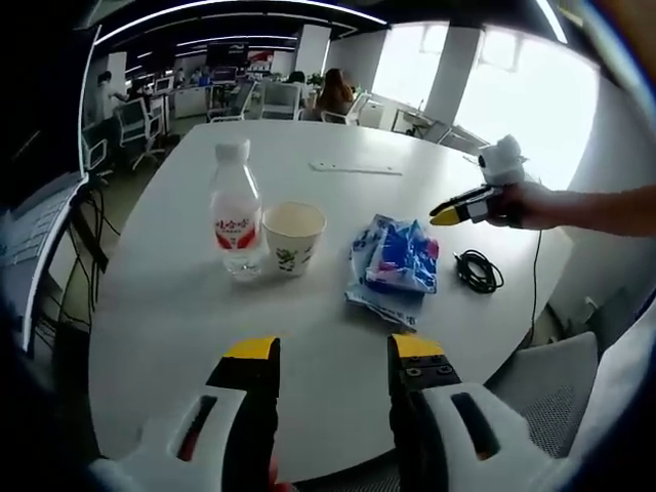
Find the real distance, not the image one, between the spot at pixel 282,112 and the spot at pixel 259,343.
About 102.6 in
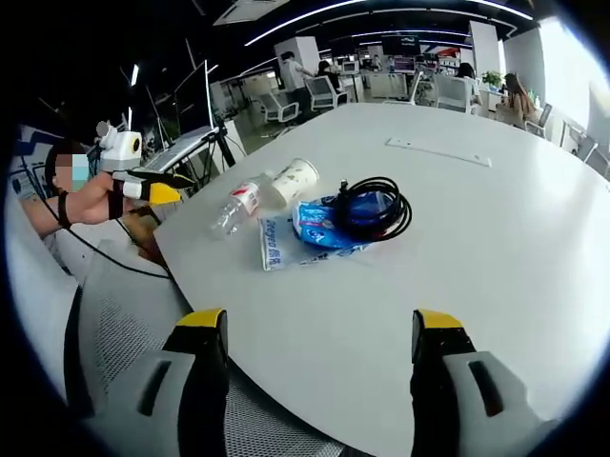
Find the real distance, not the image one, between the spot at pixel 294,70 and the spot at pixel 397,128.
About 127.9 in
